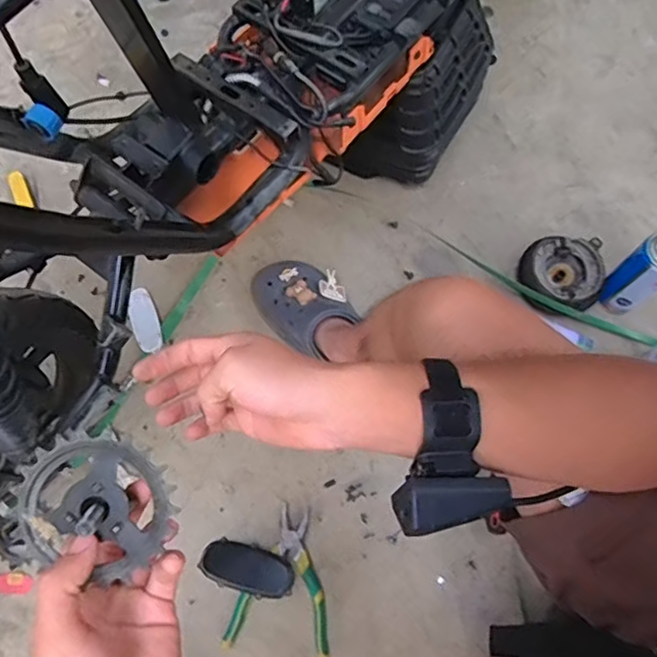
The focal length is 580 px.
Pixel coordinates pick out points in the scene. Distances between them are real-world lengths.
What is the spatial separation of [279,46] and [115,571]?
63.2cm

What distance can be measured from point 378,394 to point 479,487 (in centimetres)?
8.7

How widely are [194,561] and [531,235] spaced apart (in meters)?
0.718

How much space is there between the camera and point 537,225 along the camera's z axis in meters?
0.970

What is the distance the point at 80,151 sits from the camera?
2.107ft

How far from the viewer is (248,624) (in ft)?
2.498

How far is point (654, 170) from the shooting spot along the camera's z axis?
102.2cm

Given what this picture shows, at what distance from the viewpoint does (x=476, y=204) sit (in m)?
0.977

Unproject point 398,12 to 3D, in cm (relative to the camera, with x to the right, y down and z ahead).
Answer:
(8.8, -39.8, 73.1)

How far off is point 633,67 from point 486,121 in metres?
0.317

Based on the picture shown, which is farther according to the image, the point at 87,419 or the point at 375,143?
the point at 375,143

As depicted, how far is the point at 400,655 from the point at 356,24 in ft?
2.667

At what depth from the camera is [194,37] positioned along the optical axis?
1115mm

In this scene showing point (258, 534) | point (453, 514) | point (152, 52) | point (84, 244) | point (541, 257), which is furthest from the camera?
point (541, 257)

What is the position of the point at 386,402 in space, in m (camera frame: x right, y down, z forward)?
(0.036, 0.046, 0.360)

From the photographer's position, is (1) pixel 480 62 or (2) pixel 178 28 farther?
(2) pixel 178 28

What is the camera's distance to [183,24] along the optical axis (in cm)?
110.4

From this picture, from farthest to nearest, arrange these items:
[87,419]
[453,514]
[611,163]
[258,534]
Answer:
[611,163] > [258,534] > [87,419] > [453,514]

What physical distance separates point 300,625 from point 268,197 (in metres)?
0.546

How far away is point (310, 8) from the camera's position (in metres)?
0.757

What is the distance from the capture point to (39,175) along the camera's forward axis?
96.7cm

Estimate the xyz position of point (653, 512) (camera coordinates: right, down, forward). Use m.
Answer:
(0.223, 0.126, 0.399)

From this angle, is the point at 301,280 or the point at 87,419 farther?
the point at 301,280
